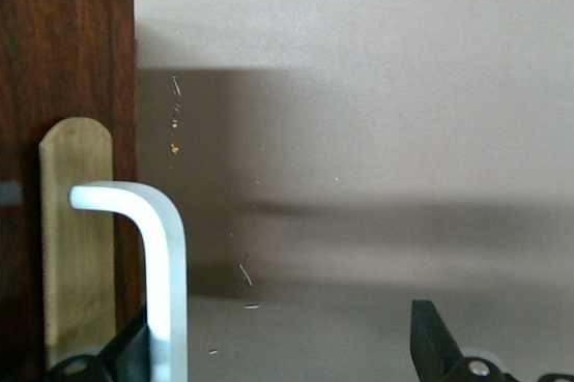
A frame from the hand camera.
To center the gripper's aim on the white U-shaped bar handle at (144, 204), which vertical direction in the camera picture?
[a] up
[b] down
a
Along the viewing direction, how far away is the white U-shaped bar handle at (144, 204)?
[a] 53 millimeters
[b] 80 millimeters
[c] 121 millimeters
c
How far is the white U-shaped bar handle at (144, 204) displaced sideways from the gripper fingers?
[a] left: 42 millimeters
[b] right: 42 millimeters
a
